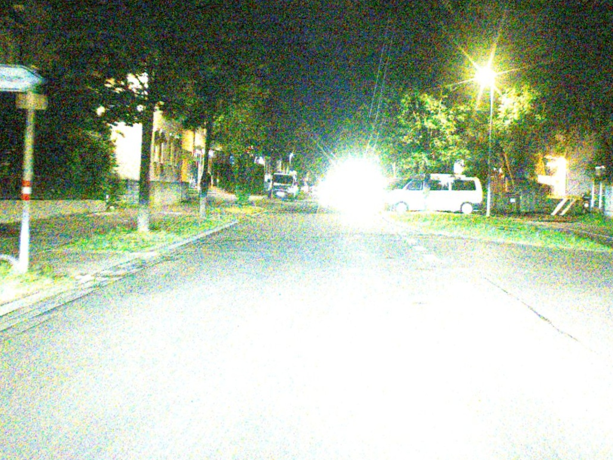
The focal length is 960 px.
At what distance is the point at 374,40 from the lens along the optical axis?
47.2m

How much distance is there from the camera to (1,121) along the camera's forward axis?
24.7 metres

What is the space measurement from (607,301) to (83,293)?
276 inches

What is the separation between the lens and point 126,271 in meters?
16.4

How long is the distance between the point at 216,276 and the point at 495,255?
729cm

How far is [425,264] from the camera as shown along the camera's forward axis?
18.4m

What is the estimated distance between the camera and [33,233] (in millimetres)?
23465

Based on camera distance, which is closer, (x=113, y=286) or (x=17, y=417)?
(x=17, y=417)

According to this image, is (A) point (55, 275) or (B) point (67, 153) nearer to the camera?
(A) point (55, 275)

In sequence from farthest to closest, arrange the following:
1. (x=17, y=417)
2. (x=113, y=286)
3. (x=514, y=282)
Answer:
(x=514, y=282) → (x=113, y=286) → (x=17, y=417)

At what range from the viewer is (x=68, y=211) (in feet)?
103

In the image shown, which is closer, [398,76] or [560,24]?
[560,24]

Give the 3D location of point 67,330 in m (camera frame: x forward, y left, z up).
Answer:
(9.95, 2.40, -0.95)

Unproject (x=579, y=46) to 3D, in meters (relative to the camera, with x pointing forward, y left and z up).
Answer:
(36.22, -10.50, 6.70)

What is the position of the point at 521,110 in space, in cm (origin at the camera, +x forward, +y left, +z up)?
(4066, -922, 488)

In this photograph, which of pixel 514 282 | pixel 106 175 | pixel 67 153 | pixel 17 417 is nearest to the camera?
pixel 17 417

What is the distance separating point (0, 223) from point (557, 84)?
25582 mm

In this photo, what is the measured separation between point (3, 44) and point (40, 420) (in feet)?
106

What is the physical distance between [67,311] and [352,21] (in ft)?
122

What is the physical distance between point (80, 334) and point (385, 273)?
25.3 feet

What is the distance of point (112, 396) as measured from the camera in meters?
6.95

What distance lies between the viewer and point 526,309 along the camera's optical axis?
11748 millimetres

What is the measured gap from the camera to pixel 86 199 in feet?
110
